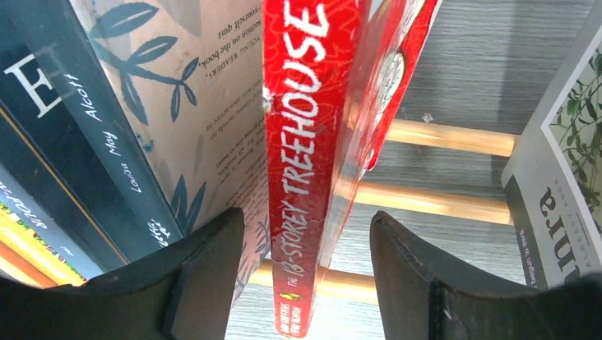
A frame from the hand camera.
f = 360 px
Q: nearer the camera? the point at (342, 167) or the point at (585, 156)
A: the point at (342, 167)
Q: Which one is deeper in the image, the point at (26, 120) or the point at (476, 24)?
A: the point at (476, 24)
Q: What is the depth value of the point at (222, 302)?
A: approximately 11.8 centimetres
Q: How far away from the viewer does the point at (1, 105) sit?
A: approximately 7.6 centimetres
Q: Please compute the straight-line distance between the point at (1, 105) and the point at (585, 156).
A: approximately 21.0 centimetres
Q: Let me know the depth of the point at (271, 151).
A: approximately 8.1 centimetres
